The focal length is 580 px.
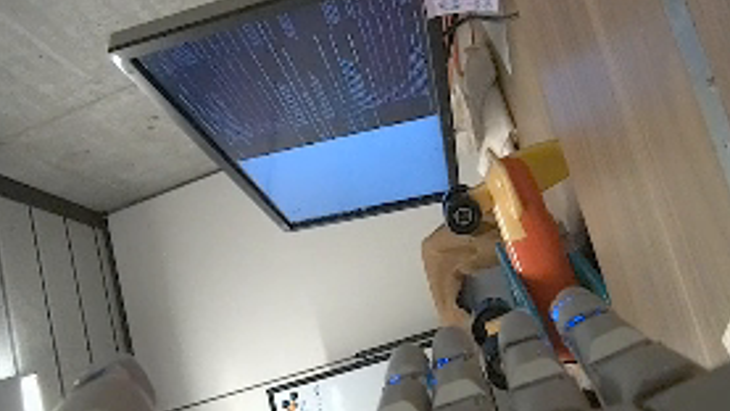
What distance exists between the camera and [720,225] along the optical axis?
0.963ft

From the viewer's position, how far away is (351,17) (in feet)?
2.278

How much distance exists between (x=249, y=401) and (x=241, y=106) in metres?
1.736

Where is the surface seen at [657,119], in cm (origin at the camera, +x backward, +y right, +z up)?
(-33.5, 15.4, 3.9)

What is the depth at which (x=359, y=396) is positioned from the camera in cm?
201.2

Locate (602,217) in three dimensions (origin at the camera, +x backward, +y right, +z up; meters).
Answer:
(-0.488, 0.187, -0.012)

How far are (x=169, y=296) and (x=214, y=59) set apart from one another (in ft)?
6.274

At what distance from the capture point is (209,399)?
230.3 cm

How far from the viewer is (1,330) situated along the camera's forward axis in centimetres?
177.9

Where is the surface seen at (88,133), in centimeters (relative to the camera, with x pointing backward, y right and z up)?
(-195.3, -93.9, 21.7)

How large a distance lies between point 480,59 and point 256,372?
1.630 metres

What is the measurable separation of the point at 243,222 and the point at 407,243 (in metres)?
0.700

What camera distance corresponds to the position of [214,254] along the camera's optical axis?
8.024ft

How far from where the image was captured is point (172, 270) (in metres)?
2.459

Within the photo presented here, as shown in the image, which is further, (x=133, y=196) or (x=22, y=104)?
(x=133, y=196)

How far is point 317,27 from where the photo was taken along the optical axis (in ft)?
2.283

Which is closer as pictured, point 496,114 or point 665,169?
point 665,169

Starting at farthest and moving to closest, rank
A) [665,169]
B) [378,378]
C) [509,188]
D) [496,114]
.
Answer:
[378,378] → [496,114] → [509,188] → [665,169]

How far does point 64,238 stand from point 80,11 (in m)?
1.048

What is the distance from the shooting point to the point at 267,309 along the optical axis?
234.4 cm

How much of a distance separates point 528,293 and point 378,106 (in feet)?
1.144

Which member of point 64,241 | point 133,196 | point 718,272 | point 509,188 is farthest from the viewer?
point 133,196

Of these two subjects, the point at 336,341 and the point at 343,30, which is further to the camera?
the point at 336,341
